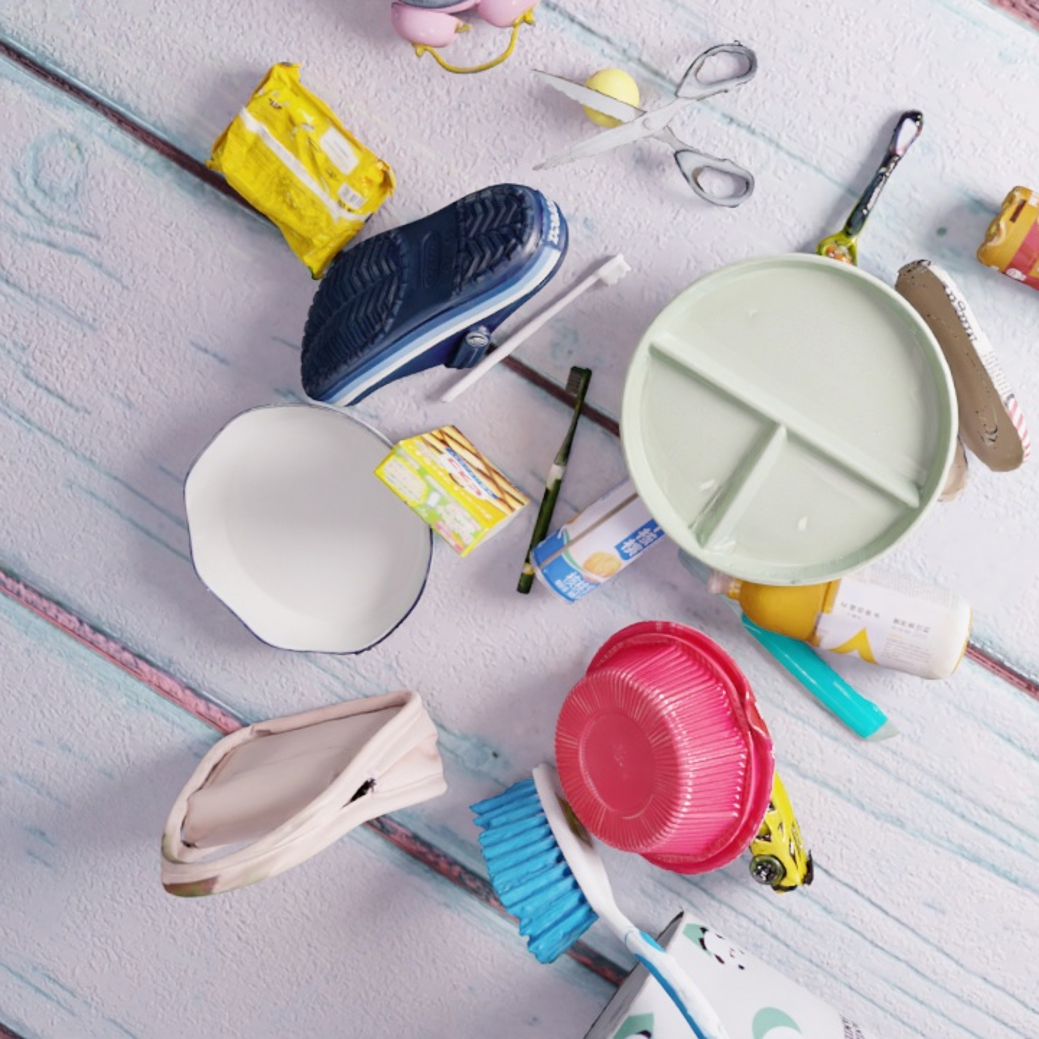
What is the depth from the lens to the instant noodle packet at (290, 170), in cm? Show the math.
Edge pixels: (240, 108), (356, 235)
Actual size parallel to the image plane ≈ 12.8 cm
Size in the image = √((356 - 240)² + (235 - 108)²) = 172 px
Focal length ≈ 1320 px
Depth = focal length × actual size / size in the image = 1320 × 12.8 / 172 = 98.2 cm
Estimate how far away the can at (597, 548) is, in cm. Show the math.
Edge pixels: (543, 582), (645, 506)
Actual size parallel to the image plane ≈ 9.6 cm
Size in the image = √((645 - 543)² + (582 - 506)²) = 127 px
Depth = focal length × actual size / size in the image = 1320 × 9.6 / 127 = 99.8 cm
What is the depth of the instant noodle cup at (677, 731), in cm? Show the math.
Edge pixels: (667, 621), (667, 871)
Actual size parallel to the image plane ≈ 18.4 cm
Size in the image = 871 - 621 = 250 px
Depth = focal length × actual size / size in the image = 1320 × 18.4 / 250 = 97.2 cm
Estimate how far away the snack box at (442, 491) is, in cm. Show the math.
Edge pixels: (402, 439), (496, 533)
Actual size parallel to the image plane ≈ 9.7 cm
Size in the image = √((496 - 402)² + (533 - 439)²) = 133 px
Depth = focal length × actual size / size in the image = 1320 × 9.7 / 133 = 96.3 cm
